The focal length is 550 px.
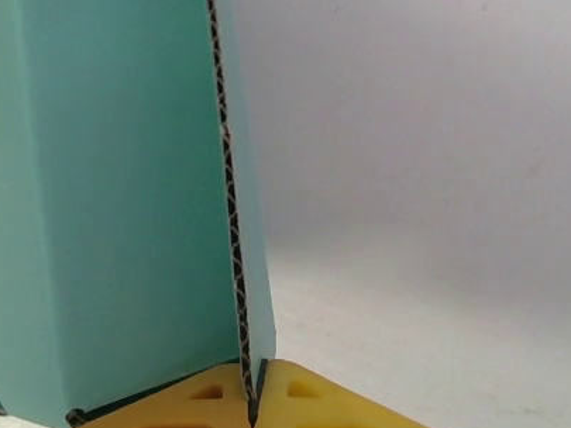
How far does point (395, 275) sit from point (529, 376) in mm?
51

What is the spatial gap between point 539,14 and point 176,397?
6.64 inches

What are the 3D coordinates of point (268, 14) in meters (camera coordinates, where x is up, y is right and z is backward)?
(0.068, -0.006, -0.186)

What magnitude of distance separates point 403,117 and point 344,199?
33 millimetres

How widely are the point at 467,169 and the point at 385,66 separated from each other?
4.3 centimetres

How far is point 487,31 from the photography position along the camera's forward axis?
7.15 inches

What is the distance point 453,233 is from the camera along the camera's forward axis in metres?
0.179

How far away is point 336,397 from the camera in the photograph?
80 mm

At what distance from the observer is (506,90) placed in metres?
0.180

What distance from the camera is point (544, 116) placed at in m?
0.179

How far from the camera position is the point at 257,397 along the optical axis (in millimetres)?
79

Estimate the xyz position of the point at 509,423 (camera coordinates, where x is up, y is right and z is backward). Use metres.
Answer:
(-0.064, 0.069, -0.176)

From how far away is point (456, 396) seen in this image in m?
0.177

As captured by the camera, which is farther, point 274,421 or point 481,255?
point 481,255

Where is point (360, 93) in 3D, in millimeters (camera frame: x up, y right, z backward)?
(40, 25, -183)

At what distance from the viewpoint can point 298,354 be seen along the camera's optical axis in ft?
0.590

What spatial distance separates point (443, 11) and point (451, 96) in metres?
0.029

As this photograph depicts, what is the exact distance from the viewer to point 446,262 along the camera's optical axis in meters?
0.179

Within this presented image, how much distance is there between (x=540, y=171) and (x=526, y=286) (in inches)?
1.45

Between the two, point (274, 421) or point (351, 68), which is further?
point (351, 68)

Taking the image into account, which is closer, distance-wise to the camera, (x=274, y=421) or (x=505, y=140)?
(x=274, y=421)
